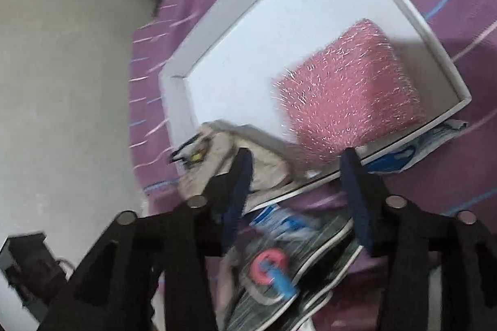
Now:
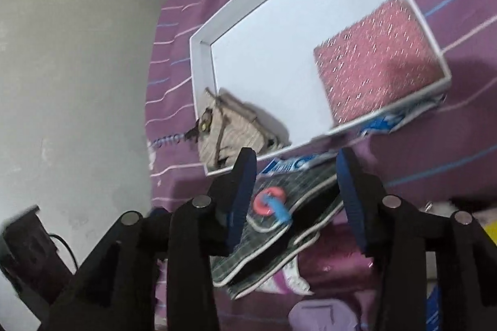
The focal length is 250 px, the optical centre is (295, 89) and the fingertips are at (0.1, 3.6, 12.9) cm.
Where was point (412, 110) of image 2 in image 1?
[424, 140]
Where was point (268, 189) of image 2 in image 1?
[266, 252]
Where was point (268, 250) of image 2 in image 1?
[277, 321]
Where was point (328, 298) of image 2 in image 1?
out of view
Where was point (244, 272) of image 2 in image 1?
out of view
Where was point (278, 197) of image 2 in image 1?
[279, 263]
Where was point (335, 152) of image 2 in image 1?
[338, 197]
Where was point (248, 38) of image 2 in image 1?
[222, 67]
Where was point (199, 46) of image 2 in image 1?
[171, 81]
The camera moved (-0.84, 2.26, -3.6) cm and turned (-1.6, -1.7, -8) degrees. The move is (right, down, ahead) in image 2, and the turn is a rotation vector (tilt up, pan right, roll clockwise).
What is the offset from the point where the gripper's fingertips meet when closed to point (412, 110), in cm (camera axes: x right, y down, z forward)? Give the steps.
In image 1: (424, 140)
Lens distortion: too large to triangulate
Estimated depth ≈ 16.2 cm
Right of the camera ≈ 8.3 cm
Down from the camera ≈ 1.5 cm
From the fingertips = (right, down, depth) - fingertips = (8.3, 1.5, 16.2) - (0.1, 3.6, 12.9) = (8.2, -2.1, 3.3) cm
Between the fingers? no
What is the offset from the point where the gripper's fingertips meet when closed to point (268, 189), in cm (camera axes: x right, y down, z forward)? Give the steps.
In image 1: (266, 252)
Lens distortion: too large to triangulate
Estimated depth ≈ 17.3 cm
Right of the camera ≈ -2.0 cm
Down from the camera ≈ 7.4 cm
From the fingertips = (right, down, depth) - fingertips = (-2.0, 7.4, 17.3) - (0.1, 3.6, 12.9) = (-2.1, 3.8, 4.4) cm
Between the fingers? no
